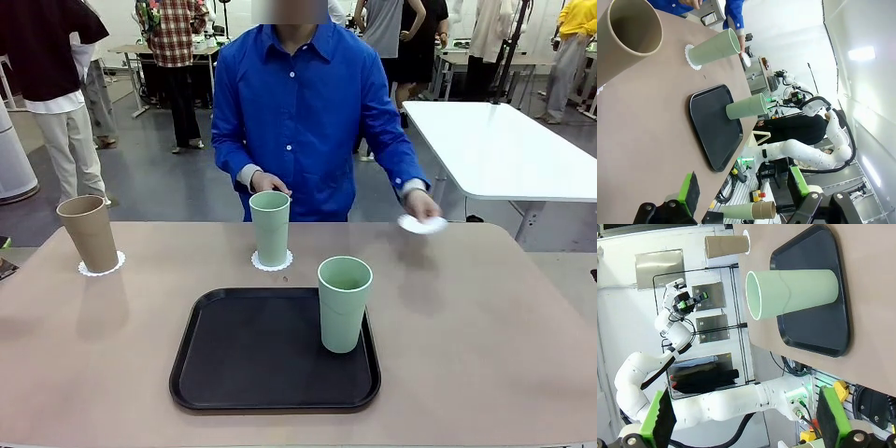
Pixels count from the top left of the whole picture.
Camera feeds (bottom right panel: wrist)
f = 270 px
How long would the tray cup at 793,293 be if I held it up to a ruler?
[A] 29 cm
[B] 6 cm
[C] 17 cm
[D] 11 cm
C

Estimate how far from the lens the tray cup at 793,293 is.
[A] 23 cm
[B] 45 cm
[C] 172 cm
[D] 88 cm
B

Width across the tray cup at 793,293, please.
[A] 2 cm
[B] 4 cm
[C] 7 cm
C

